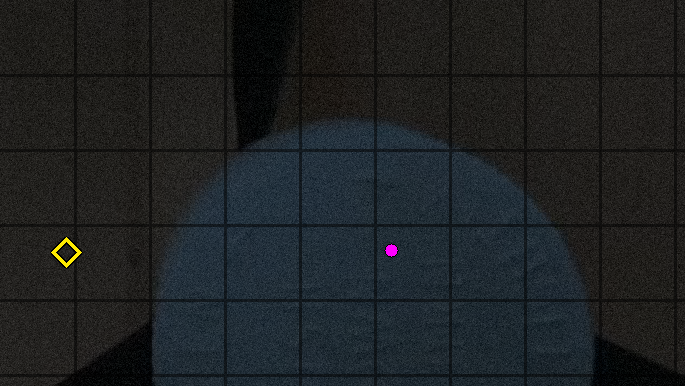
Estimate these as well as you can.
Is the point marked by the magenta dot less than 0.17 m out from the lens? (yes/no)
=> Yes
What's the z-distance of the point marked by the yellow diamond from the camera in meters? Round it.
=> 0.21 m
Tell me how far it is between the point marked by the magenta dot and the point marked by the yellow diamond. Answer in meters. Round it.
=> 0.16 m
